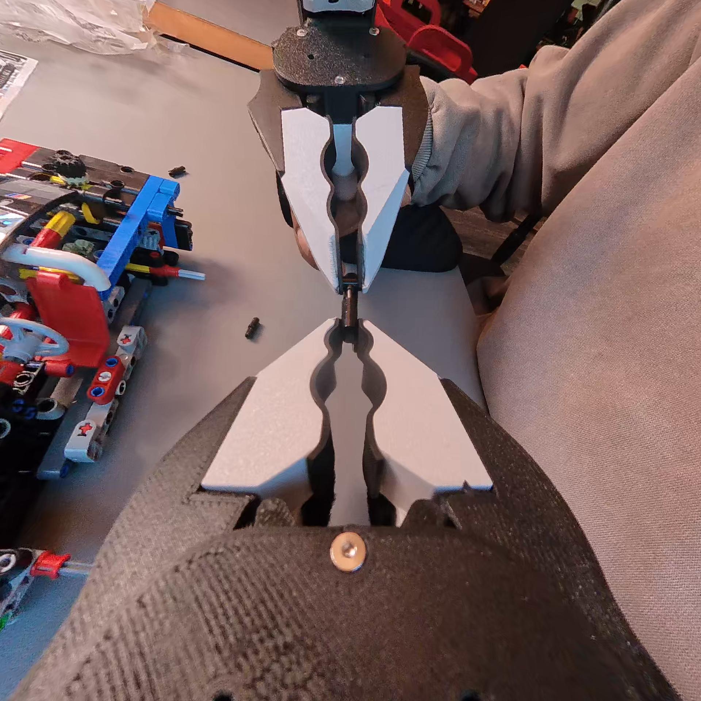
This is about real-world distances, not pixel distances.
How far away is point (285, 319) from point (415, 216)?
197 millimetres

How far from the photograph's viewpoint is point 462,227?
1827 mm

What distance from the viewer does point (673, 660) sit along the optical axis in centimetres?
12.4

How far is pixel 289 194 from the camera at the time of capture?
0.145m

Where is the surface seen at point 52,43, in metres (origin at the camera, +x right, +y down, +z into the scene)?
(-0.330, -0.339, 0.325)

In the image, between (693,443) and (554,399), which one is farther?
(554,399)

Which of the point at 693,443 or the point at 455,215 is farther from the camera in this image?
the point at 455,215

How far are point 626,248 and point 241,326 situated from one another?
0.804 feet

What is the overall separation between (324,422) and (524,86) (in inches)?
15.23

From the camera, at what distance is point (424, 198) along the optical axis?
305 mm

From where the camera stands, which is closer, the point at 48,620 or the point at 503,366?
the point at 48,620

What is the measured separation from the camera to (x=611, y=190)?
0.189 meters

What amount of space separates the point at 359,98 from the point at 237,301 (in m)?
0.144

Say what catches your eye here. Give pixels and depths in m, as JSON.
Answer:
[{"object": "small black pin", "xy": [349, 309], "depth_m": 0.135}, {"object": "grey table", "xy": [227, 212], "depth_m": 0.263}]

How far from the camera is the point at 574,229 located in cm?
20.4

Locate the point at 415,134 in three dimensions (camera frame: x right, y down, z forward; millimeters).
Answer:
(33, -111, 150)

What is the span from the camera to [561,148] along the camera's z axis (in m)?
0.269

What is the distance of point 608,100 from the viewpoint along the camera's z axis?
23.3cm
